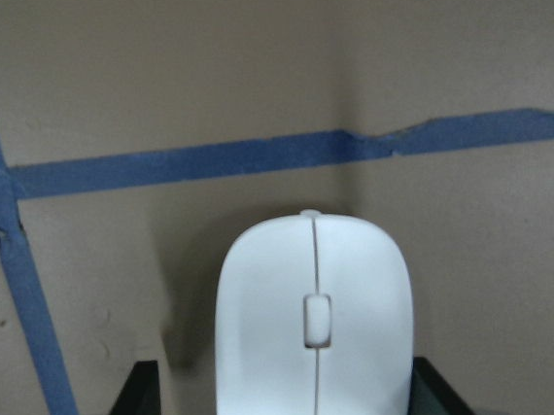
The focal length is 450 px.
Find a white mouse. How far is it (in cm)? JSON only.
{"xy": [315, 317], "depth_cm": 12.6}
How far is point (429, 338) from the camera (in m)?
0.156
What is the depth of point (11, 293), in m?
0.144
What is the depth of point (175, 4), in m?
0.118
